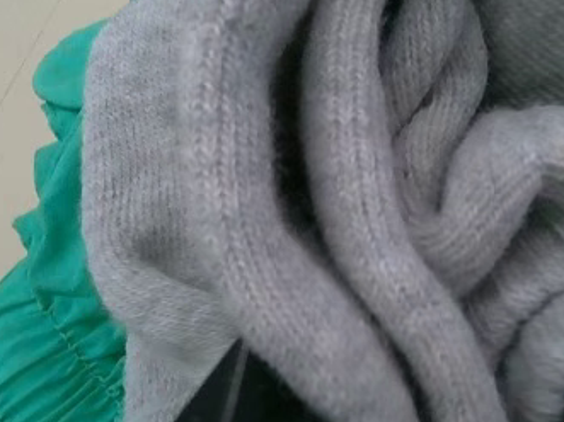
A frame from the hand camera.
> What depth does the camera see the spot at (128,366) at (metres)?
Approximately 0.102 m.
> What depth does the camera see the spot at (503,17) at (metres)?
Approximately 0.074 m.
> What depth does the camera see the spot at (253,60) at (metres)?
Approximately 0.062 m.
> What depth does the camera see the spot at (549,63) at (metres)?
Approximately 0.074 m.
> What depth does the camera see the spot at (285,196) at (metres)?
Approximately 0.068 m.
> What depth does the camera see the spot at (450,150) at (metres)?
Approximately 0.074 m.
